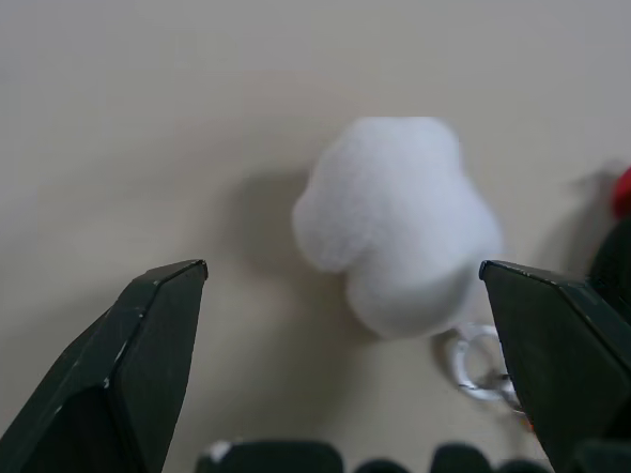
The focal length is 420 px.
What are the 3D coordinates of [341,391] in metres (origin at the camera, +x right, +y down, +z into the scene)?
(0.007, 0.042, 0.113)

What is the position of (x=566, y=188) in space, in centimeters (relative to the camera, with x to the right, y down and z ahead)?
(9.7, -1.8, 16.2)

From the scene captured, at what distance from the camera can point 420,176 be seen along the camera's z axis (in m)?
0.107

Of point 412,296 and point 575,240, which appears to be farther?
point 575,240

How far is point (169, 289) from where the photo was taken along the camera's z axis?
78 millimetres

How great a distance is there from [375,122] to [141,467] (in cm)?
9.6

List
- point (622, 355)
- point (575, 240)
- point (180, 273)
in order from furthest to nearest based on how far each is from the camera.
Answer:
point (575, 240) → point (180, 273) → point (622, 355)

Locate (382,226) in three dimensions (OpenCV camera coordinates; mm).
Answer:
(16, -2, 105)

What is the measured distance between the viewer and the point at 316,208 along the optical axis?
0.111 metres

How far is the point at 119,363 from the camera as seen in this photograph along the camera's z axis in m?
0.060

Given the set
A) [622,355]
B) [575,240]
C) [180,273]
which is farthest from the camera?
[575,240]

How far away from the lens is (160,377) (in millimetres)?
72

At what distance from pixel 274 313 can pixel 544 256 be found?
97 millimetres

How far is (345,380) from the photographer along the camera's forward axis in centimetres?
11.5

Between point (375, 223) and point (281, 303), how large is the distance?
3.7 cm

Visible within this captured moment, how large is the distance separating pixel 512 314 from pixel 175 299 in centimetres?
6.9

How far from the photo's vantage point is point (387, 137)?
11.2 cm

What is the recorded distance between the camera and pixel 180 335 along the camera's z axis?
3.24 inches

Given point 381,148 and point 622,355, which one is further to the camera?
point 381,148

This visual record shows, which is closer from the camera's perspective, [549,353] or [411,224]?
[549,353]

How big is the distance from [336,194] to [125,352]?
0.206 ft

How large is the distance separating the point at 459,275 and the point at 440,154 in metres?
0.033

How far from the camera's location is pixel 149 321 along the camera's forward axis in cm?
6.8
